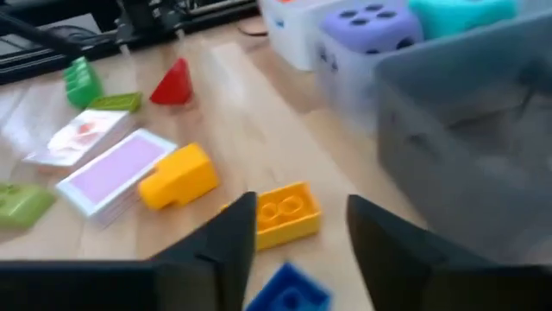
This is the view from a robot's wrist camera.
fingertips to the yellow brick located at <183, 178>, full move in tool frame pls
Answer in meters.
left by 0.085 m, then down by 0.038 m, then forward by 0.107 m
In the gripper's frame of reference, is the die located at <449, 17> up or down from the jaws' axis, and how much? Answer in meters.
up by 0.085 m
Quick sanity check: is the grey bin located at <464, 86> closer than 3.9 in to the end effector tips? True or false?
false
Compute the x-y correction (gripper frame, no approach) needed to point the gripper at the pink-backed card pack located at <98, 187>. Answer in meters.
left by 0.165 m, then down by 0.053 m
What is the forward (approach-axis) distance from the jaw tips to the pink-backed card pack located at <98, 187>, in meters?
0.122 m
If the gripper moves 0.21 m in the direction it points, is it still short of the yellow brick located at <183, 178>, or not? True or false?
false
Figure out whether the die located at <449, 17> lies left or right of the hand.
right
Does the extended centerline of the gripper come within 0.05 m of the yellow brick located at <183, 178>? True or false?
false
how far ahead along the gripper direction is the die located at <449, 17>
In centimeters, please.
18.0 cm
